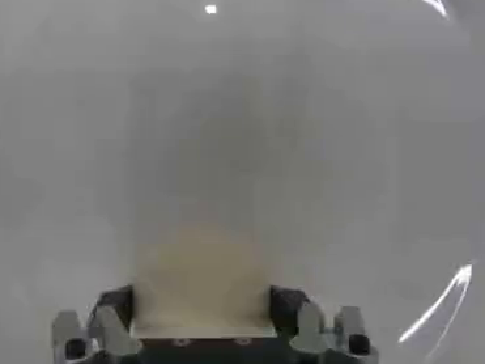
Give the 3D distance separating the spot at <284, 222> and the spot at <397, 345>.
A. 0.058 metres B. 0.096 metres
B

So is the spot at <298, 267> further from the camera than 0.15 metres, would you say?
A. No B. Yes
B

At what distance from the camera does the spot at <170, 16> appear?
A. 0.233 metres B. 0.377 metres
A

